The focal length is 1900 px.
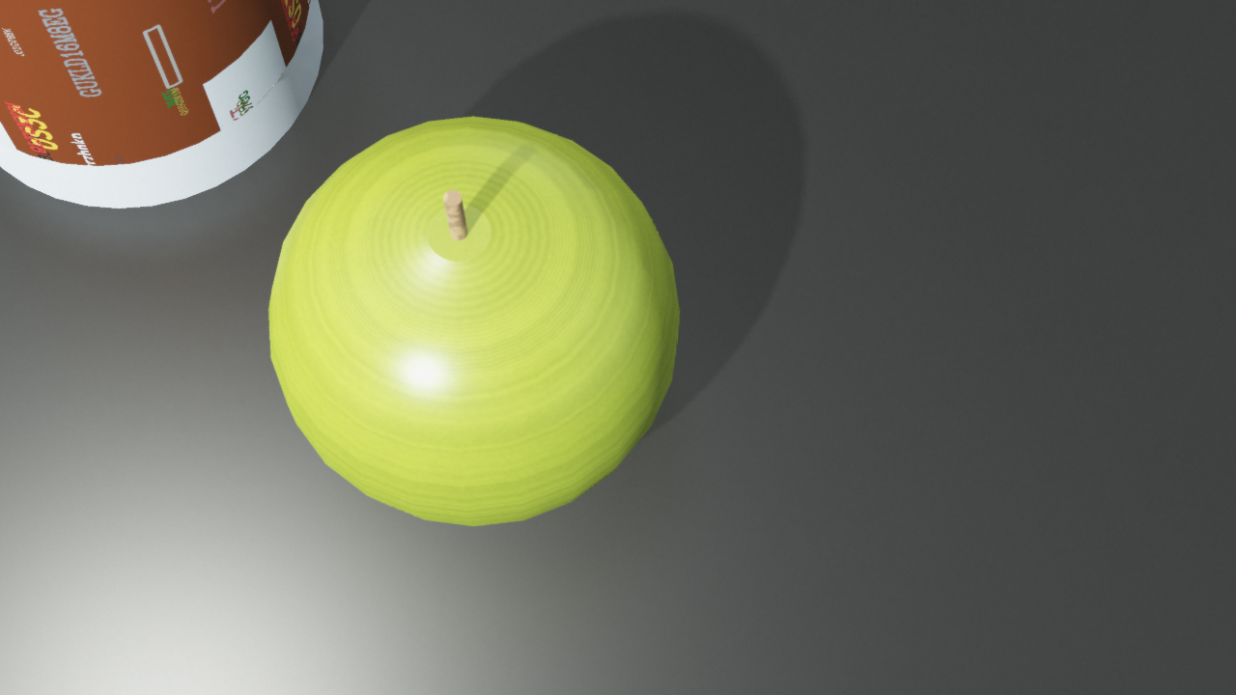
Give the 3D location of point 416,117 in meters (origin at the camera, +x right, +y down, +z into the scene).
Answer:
(-0.036, -0.042, 0.343)

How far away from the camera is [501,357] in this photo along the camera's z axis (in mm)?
264

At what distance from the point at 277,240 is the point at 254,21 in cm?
4.1

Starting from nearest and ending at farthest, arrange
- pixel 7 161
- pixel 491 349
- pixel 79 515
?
pixel 491 349, pixel 79 515, pixel 7 161

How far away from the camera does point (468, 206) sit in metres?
0.27

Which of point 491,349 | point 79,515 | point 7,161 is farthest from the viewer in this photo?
point 7,161

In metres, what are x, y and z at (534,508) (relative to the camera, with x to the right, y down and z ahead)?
(-0.012, 0.024, 0.283)

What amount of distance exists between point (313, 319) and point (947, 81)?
13.4 centimetres

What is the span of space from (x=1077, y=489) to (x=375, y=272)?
4.85 inches

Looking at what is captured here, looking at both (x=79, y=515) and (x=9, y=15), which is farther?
(x=79, y=515)

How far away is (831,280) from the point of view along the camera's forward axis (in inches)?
12.92

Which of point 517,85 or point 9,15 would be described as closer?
point 9,15

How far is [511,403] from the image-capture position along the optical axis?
0.872ft

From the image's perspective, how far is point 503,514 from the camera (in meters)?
0.28

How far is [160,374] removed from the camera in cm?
32.2

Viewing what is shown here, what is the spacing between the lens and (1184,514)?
0.31 metres

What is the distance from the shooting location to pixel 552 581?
12.06 inches

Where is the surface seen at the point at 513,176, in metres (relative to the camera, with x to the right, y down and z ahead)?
(-0.015, -0.025, 0.273)

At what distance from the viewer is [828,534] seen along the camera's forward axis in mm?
309

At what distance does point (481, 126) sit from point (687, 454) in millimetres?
68

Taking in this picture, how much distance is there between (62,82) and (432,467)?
0.292 feet

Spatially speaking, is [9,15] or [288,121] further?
[288,121]

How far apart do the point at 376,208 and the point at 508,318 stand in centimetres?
2.6
